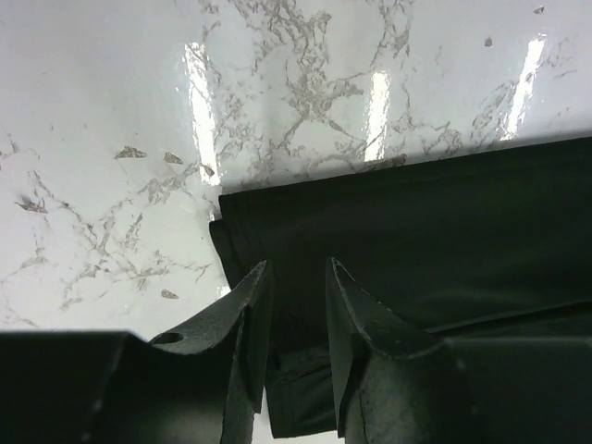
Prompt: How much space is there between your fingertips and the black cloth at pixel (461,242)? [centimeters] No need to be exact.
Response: approximately 10 centimeters

